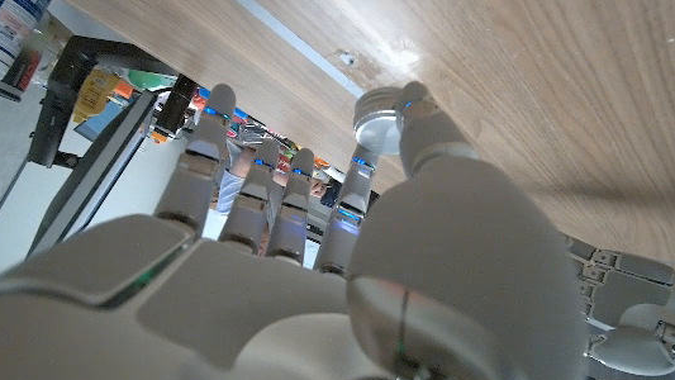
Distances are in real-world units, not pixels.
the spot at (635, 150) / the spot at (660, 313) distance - 170 mm
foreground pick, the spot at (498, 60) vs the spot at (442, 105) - the spot at (498, 60)
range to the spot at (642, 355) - 282 mm
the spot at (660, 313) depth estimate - 297 mm
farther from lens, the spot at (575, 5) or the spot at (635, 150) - the spot at (635, 150)
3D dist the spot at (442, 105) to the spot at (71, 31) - 925 mm
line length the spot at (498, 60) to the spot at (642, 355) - 313 mm
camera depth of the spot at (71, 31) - 708 mm
